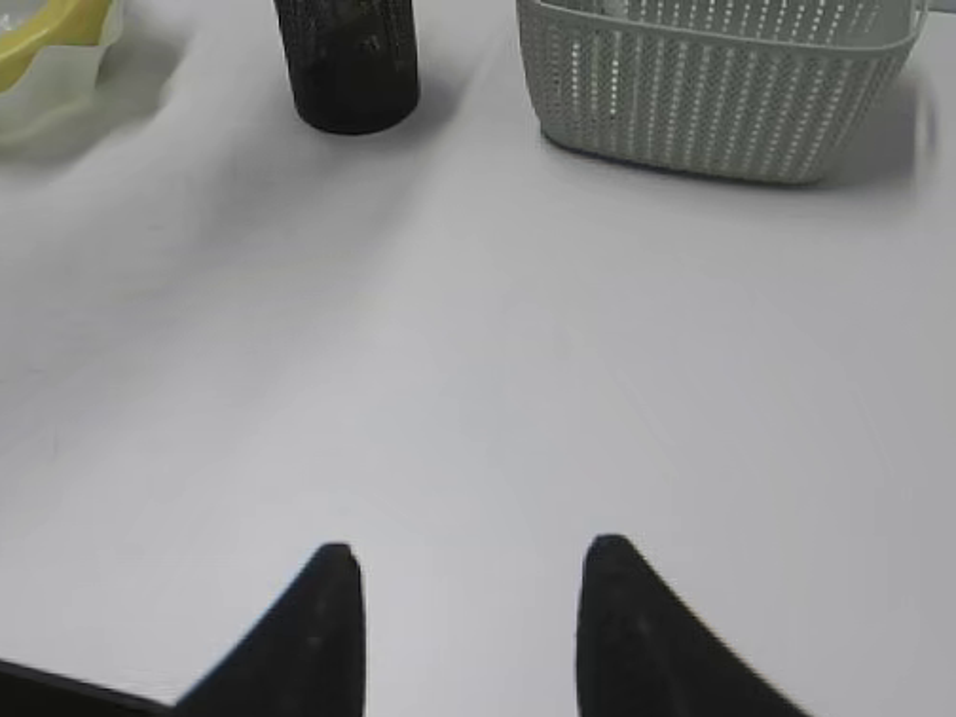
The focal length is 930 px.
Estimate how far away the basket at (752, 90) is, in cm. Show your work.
Actual size ≈ 17.5 cm
Edges: (530, 91), (882, 91)
Size in pixels = 882 − 530 = 352 px
Depth = focal length × actual size / size in pixels = 930 × 17.5 / 352 = 46.2 cm
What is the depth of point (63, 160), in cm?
52.5
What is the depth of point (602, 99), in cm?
48.1
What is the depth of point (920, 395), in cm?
40.6
